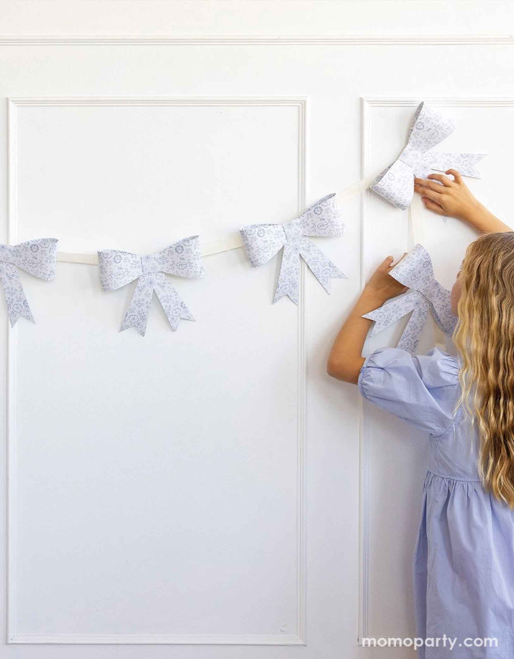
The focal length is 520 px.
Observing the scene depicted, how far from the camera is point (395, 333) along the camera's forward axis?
125cm

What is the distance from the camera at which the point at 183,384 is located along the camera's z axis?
1.25m

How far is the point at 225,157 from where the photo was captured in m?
1.24

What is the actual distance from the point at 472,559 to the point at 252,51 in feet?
3.96

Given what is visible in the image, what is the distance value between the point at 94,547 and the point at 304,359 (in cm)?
68

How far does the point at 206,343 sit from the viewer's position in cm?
125

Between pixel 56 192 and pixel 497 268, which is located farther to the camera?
pixel 56 192

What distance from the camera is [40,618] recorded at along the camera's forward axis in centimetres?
126

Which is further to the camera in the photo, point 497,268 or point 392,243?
point 392,243

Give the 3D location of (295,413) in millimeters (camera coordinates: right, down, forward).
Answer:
(93, 202, 1255)

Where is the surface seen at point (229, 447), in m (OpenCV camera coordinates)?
(-0.07, 0.28, 1.26)

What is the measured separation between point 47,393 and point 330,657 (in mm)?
930

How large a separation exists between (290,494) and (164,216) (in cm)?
73

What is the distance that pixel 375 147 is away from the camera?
1.24 m

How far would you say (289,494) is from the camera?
126 cm

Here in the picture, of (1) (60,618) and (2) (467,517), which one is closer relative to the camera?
(2) (467,517)

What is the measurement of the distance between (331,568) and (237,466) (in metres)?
0.33

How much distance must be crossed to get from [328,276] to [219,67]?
554mm

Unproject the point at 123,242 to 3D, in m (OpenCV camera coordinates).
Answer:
(-0.32, -0.21, 1.25)

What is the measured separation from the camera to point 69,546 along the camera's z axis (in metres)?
1.26

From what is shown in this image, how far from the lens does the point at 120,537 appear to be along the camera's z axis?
1256mm
